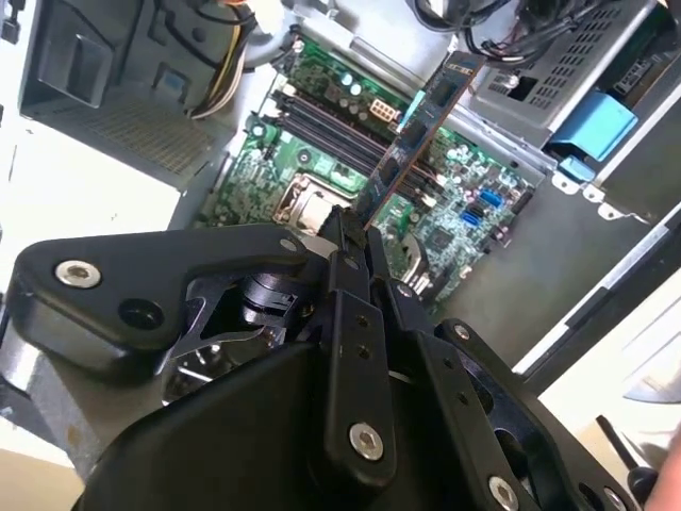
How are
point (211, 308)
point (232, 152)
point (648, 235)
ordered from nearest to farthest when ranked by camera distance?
point (211, 308) < point (648, 235) < point (232, 152)

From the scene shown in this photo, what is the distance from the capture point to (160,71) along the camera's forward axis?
0.34 m

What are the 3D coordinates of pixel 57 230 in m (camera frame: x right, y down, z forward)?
(-0.158, -0.014, 0.235)

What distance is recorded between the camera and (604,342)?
0.26 meters

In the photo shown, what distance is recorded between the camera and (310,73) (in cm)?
32.9

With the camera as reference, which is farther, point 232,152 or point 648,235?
point 232,152

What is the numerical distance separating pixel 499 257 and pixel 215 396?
36.0 centimetres

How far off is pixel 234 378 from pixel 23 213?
0.23m

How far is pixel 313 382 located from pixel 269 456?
0.062 ft

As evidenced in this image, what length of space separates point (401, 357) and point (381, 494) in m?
0.04

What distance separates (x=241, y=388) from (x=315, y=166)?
0.31 metres

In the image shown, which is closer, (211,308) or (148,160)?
(211,308)

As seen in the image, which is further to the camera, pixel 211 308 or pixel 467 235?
pixel 467 235

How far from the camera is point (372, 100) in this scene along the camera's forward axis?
337 mm

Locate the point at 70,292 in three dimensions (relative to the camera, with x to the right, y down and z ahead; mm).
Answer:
(-42, 6, 65)

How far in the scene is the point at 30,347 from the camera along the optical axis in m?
0.07

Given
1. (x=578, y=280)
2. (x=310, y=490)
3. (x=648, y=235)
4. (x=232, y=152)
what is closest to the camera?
(x=310, y=490)

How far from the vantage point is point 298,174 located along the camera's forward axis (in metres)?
0.36

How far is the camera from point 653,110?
0.696ft

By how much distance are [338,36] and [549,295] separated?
252 millimetres

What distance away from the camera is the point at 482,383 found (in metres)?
0.10

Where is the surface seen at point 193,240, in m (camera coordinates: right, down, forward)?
(-0.032, -0.003, 0.091)

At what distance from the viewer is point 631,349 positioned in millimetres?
502
